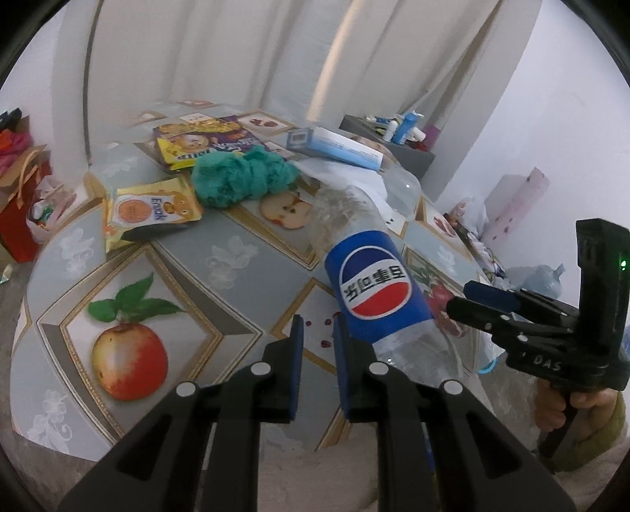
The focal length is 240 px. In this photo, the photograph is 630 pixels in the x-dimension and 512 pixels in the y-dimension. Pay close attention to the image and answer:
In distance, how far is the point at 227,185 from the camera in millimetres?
218

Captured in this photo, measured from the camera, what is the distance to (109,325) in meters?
0.12

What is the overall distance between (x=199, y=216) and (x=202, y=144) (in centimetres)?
15.4

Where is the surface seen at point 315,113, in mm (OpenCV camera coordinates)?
(3, -741, 1014)

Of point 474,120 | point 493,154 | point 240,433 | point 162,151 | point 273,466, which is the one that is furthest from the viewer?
point 493,154

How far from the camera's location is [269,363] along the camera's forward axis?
83mm

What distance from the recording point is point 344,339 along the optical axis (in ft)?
0.31

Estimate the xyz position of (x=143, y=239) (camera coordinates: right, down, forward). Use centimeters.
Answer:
(-15.0, -2.3, 17.4)

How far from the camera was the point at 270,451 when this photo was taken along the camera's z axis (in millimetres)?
112

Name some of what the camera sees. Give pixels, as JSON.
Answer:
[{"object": "crushed clear blue-labelled Pepsi bottle", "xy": [370, 284]}]

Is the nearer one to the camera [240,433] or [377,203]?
[240,433]

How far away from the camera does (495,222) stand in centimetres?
132.1

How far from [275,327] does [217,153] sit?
16.9 centimetres

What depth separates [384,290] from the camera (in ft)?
0.47

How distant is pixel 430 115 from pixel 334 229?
65.08 inches

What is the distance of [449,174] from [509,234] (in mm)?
603

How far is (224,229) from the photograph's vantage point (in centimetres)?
21.7

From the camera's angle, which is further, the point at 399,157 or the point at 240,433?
the point at 399,157
